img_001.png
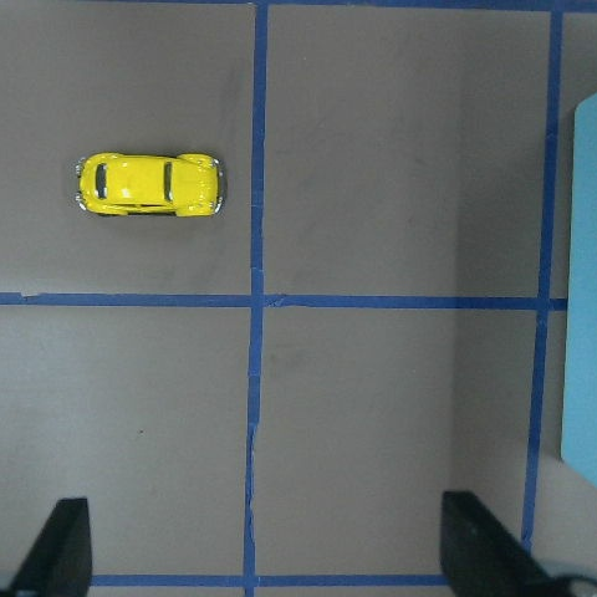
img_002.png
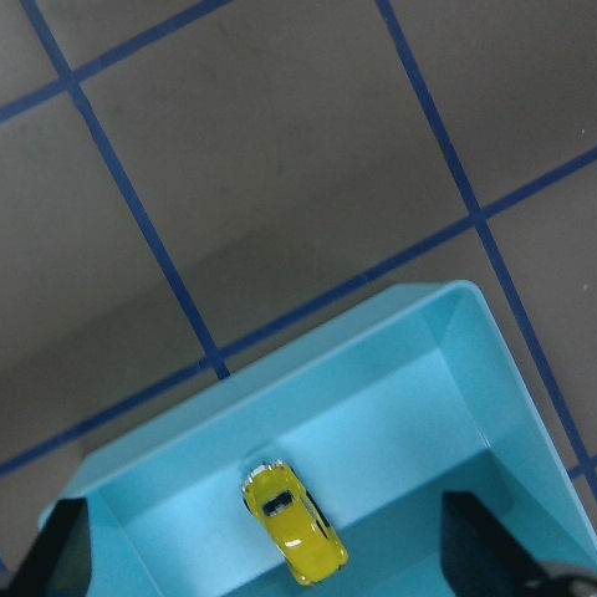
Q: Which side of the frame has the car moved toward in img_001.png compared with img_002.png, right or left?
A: left
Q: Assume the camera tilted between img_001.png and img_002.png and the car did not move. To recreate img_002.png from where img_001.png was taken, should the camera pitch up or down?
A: up
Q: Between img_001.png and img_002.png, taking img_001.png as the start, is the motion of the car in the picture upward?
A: no
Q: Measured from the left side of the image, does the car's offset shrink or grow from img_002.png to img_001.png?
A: shrink
